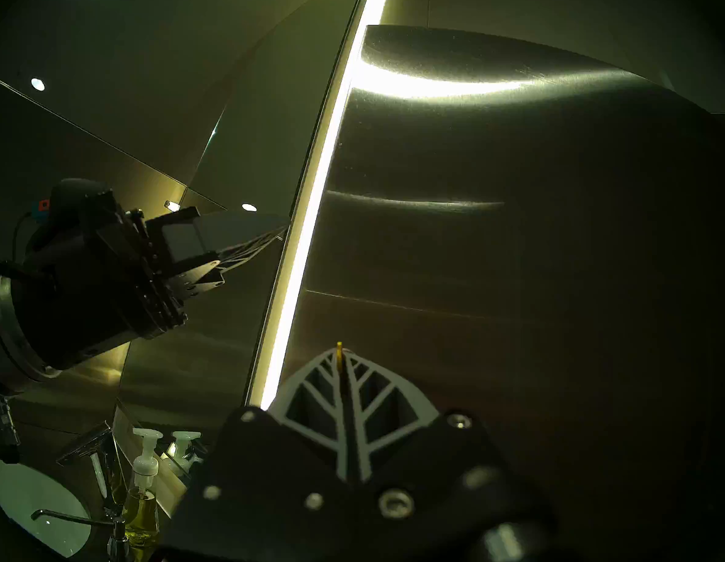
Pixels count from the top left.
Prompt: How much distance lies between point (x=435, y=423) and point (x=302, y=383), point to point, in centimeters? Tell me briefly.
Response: From point (x=435, y=423) to point (x=302, y=383) it is 4.3 cm.

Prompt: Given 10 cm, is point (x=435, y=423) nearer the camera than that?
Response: yes

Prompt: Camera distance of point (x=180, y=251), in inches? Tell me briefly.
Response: The camera is separated from point (x=180, y=251) by 6.2 in.

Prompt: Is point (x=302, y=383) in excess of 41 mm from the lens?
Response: yes

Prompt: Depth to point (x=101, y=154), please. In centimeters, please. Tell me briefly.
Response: Measured from the camera, point (x=101, y=154) is 79.8 cm away.

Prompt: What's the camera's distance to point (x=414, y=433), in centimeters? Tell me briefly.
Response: The depth of point (x=414, y=433) is 7.4 cm.

